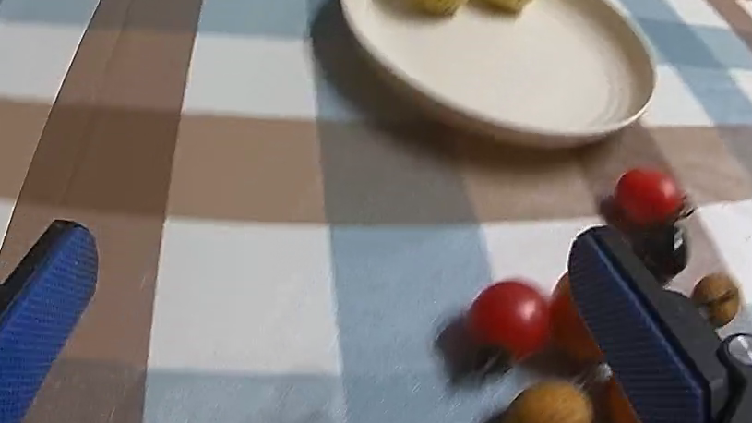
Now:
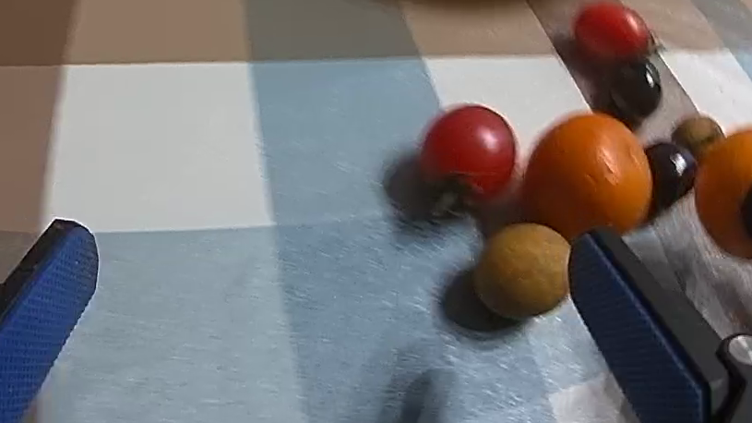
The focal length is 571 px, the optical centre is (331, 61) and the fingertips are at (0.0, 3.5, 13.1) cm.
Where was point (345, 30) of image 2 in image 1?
[411, 197]
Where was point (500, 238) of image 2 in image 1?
[530, 393]
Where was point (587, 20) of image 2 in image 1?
[627, 186]
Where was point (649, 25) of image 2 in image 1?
[684, 184]
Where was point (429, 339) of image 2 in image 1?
out of view
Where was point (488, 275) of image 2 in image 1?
[517, 422]
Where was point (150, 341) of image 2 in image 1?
out of view
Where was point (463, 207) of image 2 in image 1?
[502, 366]
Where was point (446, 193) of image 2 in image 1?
[488, 354]
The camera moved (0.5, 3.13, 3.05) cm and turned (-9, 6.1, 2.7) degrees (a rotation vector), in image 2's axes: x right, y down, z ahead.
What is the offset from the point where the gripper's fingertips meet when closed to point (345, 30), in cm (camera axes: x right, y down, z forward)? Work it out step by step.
Match in image 1: (411, 197)
Lens distortion: small
Without the rotation = (411, 197) rotated by (9, -6.1, -2.7) degrees = (352, 102)
Disparity in y = 102 - 30 = 72 px
Pixels from centre = 102 - 61 = 41 px
Depth = (focal length · move down - pixels from centre · move ahead) / disparity = (571 · 3.13 - 41 · 3.05) / 72 = (1787.23 - 125.05) / 72 = 1662.18 / 72 = 23.1 cm
Right of the camera = (x - centre x) · depth / focal length = (345 - 331) · 23.1 / 571 = 0.6 cm
Down from the camera = (y - centre y) · depth / focal length = (30 - 61) · 23.1 / 571 = -1.3 cm
From the fingertips = (right, down, depth) - fingertips = (0.6, -1.3, 23.1) - (0.0, 3.5, 13.1) = (0.6, -4.8, 10.0) cm
Would the fingertips close on that exact spot? no
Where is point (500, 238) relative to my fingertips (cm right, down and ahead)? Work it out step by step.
Match in image 1: (530, 393)
Lens distortion: too large to triangulate
Depth ≈ 14.2 cm
Right of the camera ≈ 4.5 cm
Down from the camera ≈ 4.7 cm
From the fingertips = (right, down, depth) - fingertips = (4.5, 4.7, 14.2) - (0.0, 3.5, 13.1) = (4.5, 1.2, 1.1) cm
Would the fingertips close on that exact spot? maybe
